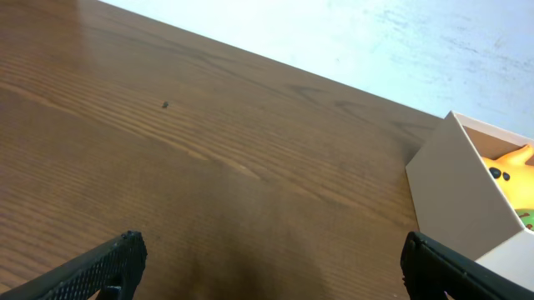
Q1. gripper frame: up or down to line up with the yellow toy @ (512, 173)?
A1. Down.

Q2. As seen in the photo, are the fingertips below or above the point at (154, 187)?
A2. Below.

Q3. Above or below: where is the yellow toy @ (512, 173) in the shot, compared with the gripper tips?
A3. Above.

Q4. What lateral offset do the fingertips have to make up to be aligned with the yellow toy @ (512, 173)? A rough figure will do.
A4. Right: 11 in.

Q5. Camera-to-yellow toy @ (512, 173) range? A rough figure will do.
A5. Approximately 12 in.

